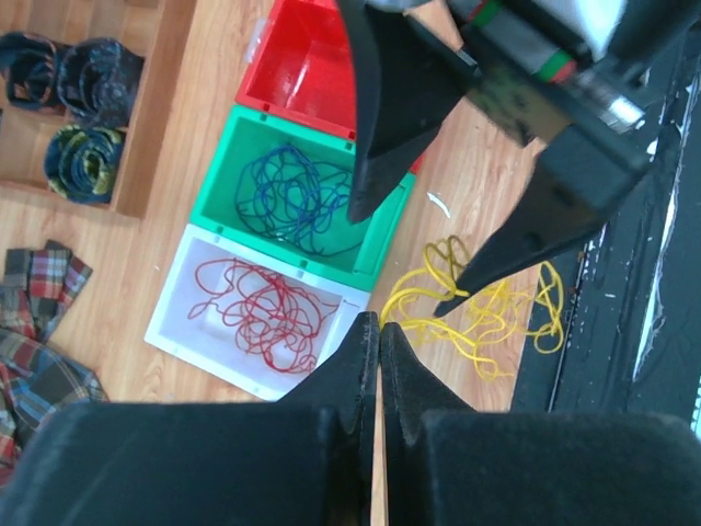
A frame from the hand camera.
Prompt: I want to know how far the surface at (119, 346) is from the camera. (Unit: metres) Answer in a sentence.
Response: The distance between the lens and the surface at (119, 346) is 0.559 m.

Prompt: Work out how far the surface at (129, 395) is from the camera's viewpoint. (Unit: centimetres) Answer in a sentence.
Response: Looking through the camera, the surface at (129, 395) is about 55.1 cm away.

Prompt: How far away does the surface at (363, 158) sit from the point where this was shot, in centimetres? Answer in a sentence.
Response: The depth of the surface at (363, 158) is 18.6 cm.

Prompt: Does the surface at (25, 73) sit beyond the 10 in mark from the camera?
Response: yes

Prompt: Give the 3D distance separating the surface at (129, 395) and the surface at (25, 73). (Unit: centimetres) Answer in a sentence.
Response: The vector from the surface at (129, 395) to the surface at (25, 73) has a length of 37.8 cm.

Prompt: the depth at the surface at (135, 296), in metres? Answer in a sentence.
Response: The depth of the surface at (135, 296) is 0.559 m.

